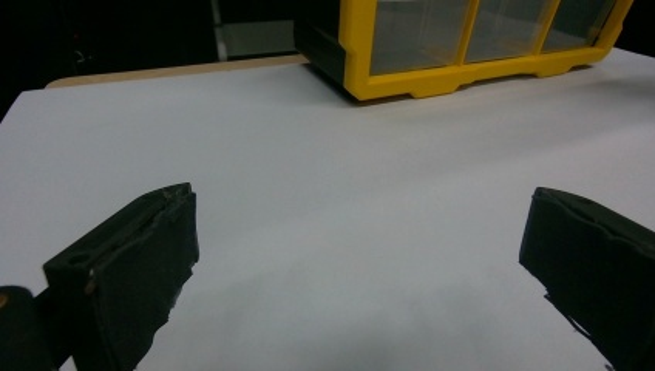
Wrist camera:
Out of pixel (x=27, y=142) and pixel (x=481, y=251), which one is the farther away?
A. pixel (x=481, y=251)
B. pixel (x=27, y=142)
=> B. pixel (x=27, y=142)
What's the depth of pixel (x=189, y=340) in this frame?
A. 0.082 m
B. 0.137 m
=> B. 0.137 m
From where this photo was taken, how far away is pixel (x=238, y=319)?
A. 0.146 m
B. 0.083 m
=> A. 0.146 m
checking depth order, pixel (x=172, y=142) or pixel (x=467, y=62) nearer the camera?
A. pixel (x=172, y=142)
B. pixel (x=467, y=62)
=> A. pixel (x=172, y=142)
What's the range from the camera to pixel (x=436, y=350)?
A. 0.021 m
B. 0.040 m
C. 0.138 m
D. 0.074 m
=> C. 0.138 m
